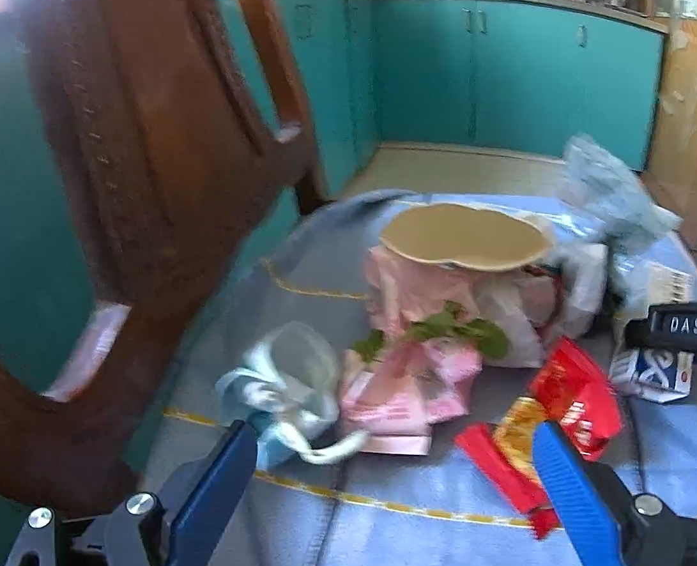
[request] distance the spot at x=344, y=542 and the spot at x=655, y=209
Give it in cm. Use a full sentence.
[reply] A straight line from the spot at x=344, y=542 to the spot at x=655, y=209 would be 25.2cm long.
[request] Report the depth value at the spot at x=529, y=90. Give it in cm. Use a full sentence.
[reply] The distance from the camera to the spot at x=529, y=90 is 144.9cm.
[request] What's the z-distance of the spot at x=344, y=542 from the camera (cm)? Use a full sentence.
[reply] The estimated depth of the spot at x=344, y=542 from the camera is 16.0cm.
